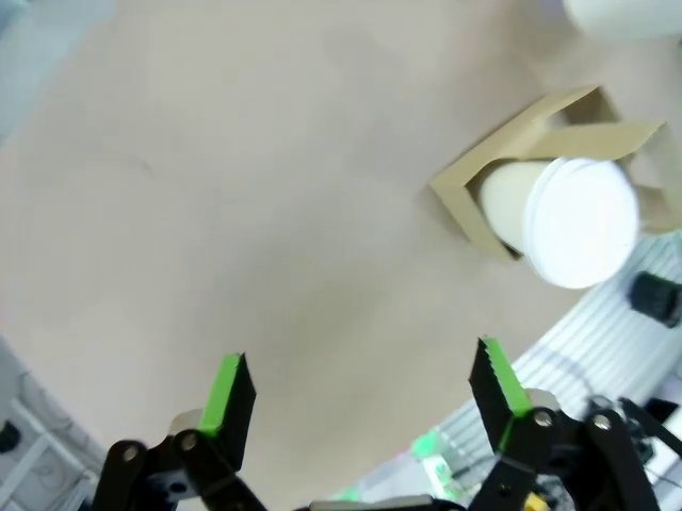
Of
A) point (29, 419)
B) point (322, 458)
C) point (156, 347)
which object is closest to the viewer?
point (156, 347)

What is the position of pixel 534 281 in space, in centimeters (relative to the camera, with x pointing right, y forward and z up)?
(22.2, 40.6, -2.3)

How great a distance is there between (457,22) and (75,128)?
0.425m

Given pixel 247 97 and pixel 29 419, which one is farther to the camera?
pixel 29 419

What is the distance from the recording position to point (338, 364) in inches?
16.07

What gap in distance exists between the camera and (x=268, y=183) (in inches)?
14.31

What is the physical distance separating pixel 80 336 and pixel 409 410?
1.323 ft

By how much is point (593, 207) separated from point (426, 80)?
22.1cm

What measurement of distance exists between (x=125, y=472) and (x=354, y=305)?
32.5cm

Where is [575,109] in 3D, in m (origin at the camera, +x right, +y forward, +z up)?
(0.246, 0.330, 0.159)

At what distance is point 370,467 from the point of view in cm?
44.3

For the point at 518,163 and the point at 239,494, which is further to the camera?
the point at 518,163

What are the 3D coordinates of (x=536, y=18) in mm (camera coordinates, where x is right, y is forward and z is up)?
(224, 340, 278)

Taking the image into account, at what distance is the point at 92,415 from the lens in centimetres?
40.4

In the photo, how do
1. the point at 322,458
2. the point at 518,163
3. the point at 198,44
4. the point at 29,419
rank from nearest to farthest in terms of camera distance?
the point at 518,163, the point at 198,44, the point at 322,458, the point at 29,419

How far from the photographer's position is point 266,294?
0.386 m

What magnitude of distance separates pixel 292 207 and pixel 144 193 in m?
0.155

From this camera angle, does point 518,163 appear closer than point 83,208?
Yes

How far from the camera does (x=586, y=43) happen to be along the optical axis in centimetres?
34.7

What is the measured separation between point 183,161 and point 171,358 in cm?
21.4

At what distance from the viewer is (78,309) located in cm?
37.5

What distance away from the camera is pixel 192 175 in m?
0.356

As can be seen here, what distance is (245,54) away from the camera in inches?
13.16
